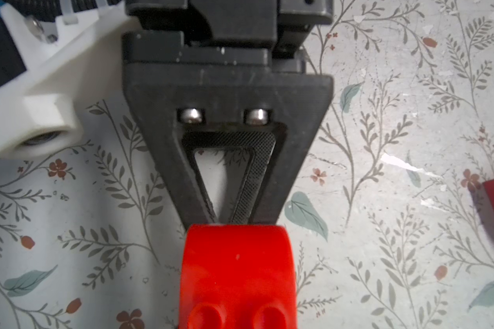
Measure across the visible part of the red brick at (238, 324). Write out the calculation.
Actual size ≈ 3.2 cm
Edges: (178, 324), (297, 324)
Size in the image = 297 - 178 = 119 px
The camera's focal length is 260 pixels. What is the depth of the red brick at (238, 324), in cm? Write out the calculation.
Depth = focal length · actual size / size in the image = 260 · 3.2 / 119 = 7.0 cm
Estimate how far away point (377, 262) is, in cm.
16.7
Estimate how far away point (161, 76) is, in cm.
8.5
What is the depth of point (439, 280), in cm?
16.4
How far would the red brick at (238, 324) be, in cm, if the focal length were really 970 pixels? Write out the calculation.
Depth = focal length · actual size / size in the image = 970 · 3.2 / 119 = 26.1 cm
